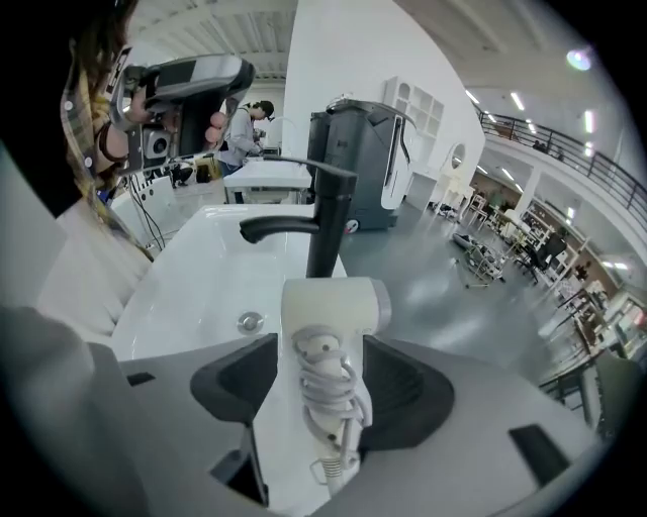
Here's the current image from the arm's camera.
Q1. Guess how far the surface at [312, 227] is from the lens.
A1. 16.0 cm

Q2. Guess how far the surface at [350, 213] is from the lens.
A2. 119.8 cm

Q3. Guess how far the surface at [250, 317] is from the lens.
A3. 31.4 cm

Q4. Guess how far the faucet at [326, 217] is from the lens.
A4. 15.0 cm

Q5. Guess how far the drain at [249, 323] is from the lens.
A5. 30.4 cm

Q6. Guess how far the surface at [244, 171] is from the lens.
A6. 76.5 cm

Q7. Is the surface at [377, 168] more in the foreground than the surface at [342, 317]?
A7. nope

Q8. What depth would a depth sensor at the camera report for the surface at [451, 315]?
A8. 79.7 cm

